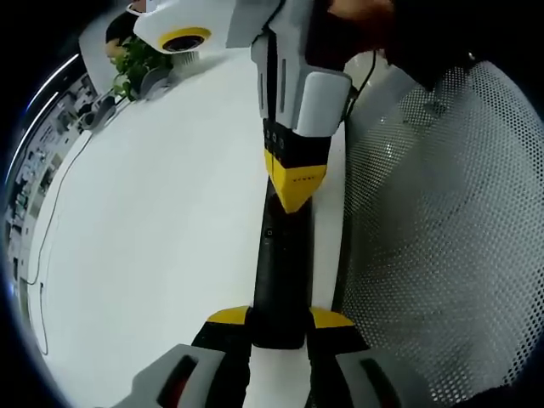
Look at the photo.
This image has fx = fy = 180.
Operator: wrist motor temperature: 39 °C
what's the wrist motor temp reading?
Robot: 39 °C
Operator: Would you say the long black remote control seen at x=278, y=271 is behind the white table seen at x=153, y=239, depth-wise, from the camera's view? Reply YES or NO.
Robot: NO
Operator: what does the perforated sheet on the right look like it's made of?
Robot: It looks like metal or plastic mesh.
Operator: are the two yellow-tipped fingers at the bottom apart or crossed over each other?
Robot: Apart
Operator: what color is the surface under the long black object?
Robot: White
